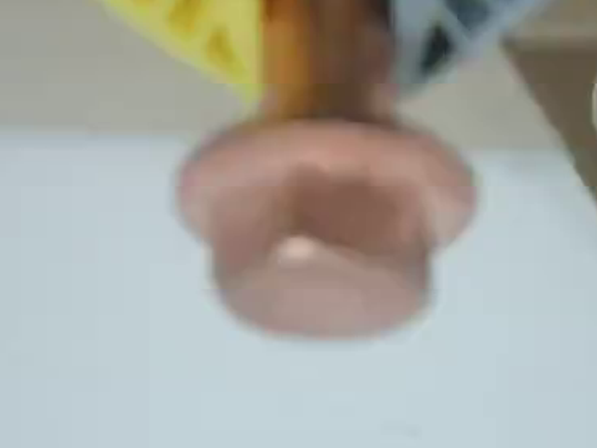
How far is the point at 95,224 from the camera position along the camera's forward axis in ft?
1.395

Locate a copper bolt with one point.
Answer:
[324,222]

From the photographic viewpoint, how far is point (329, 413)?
39.8 cm

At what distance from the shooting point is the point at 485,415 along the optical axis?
38.5cm

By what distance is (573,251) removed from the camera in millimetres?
384

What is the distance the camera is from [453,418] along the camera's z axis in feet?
1.274

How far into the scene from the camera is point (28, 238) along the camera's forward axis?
1.424 feet

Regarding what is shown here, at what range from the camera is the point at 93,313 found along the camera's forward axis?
1.380 ft

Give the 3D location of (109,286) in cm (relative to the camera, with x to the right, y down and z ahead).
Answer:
(-10.6, 3.6, 42.0)

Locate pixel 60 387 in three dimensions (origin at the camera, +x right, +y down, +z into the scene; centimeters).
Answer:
(-13.4, 9.2, 42.0)

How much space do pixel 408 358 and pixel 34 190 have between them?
236 mm

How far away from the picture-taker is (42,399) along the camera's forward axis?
421mm

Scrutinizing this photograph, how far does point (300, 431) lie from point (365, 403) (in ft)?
0.126

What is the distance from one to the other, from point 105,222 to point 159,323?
0.066 metres

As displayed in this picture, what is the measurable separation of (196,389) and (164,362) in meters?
0.024
